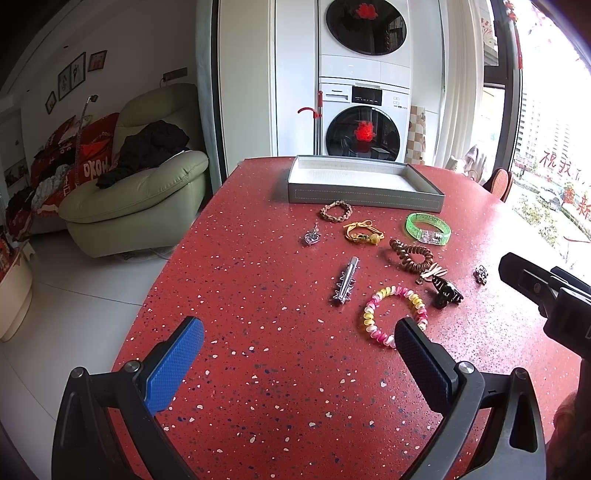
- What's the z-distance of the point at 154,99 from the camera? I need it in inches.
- 42.9 inches
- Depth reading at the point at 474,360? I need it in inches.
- 5.7 inches
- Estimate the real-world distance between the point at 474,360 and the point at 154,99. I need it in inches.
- 75.0 inches
